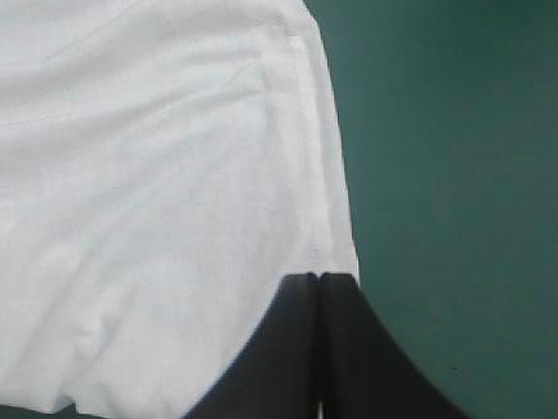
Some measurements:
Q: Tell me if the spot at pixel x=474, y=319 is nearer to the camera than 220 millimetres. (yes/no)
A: No
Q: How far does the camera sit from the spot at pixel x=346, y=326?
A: Approximately 97 millimetres.
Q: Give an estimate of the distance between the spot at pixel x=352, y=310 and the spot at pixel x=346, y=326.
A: Estimated: 6 millimetres.
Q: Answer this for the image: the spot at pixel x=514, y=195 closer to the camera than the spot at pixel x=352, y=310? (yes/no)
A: No
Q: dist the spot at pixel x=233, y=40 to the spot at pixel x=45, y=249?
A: roughly 141 millimetres
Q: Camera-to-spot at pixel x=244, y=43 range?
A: Looks like 331 millimetres.
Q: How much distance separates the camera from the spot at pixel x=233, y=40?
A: 331 millimetres, roughly.
